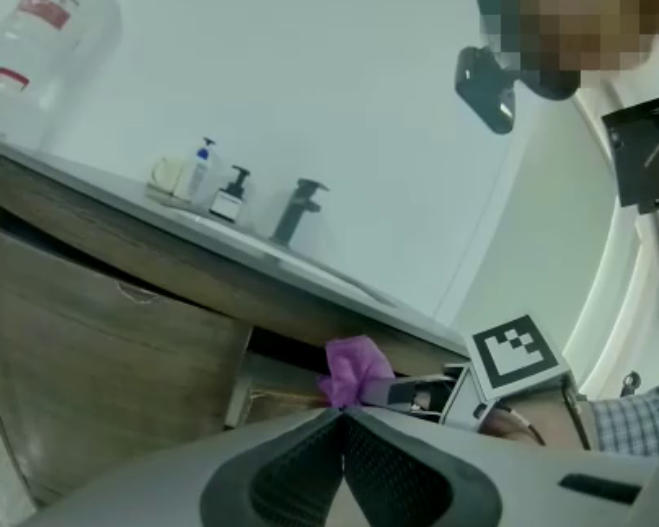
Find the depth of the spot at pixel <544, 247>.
About 989 mm.

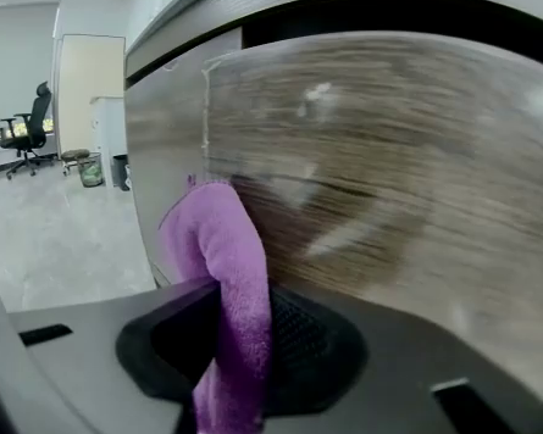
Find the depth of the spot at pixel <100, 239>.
About 778 mm.

